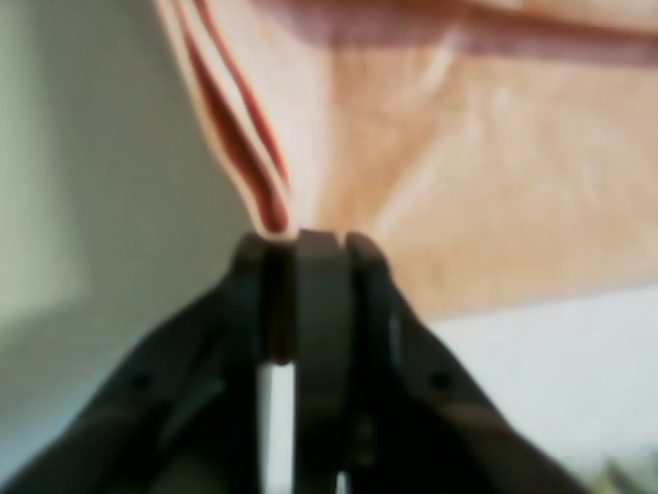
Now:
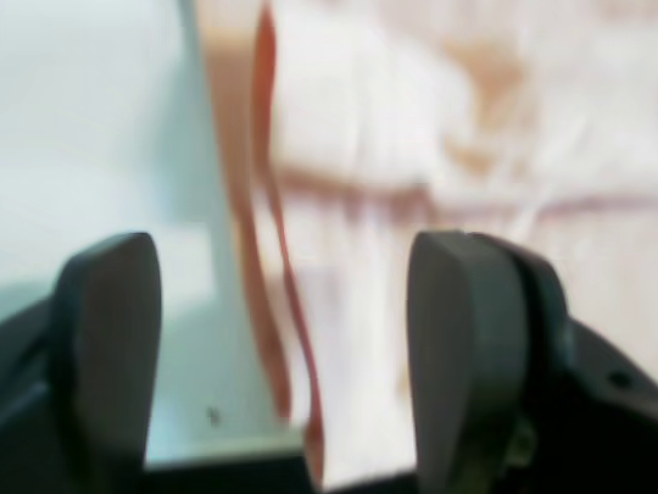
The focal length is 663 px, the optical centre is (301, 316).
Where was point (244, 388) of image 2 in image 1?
hidden
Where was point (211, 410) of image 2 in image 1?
hidden
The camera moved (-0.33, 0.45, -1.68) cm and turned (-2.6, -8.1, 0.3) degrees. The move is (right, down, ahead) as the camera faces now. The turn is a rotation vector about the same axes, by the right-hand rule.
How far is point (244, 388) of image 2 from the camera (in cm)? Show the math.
Same point in image 1: hidden, so can't triangulate
Depth ≈ 15.9 cm
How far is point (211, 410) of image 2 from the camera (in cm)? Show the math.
Same point in image 1: hidden, so can't triangulate
Depth ≈ 16.0 cm
